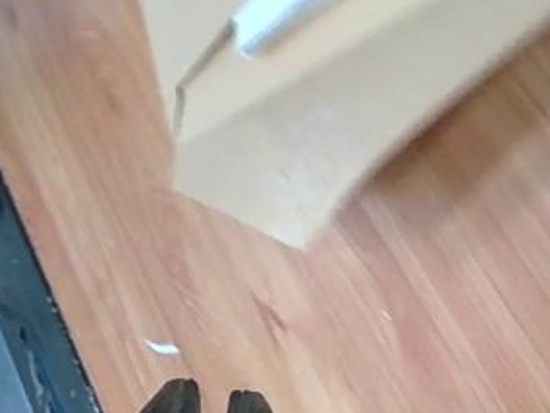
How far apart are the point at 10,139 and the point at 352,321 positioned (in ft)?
1.069

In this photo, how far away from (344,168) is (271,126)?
0.130 feet

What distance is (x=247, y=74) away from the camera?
0.271 metres

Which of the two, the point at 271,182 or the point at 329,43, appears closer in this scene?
the point at 329,43

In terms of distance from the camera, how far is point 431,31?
0.667ft

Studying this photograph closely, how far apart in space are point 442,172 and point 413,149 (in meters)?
0.012

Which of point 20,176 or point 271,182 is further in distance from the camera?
point 20,176

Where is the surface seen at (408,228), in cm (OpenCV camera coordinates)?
(3.5, 0.6, 22.2)

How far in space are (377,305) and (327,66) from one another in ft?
0.225

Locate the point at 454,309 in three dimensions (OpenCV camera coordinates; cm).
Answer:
(4.6, 2.7, 21.2)

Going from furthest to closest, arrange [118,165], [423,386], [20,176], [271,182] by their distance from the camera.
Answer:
[20,176] → [118,165] → [271,182] → [423,386]

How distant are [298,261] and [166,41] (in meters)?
0.102

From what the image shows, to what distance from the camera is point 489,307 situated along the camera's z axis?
0.202m

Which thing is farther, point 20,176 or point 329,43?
point 20,176

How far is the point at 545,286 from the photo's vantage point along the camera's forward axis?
18.7 centimetres

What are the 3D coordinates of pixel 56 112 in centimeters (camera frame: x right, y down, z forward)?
(-11.3, -4.7, 43.1)

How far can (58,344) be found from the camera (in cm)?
50.5

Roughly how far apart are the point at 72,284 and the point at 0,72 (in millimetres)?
136

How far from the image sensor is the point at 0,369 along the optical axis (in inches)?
24.95

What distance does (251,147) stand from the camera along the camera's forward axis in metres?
0.275

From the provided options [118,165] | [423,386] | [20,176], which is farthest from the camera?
[20,176]

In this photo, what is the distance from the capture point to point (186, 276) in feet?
1.108

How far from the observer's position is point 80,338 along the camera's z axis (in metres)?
0.469
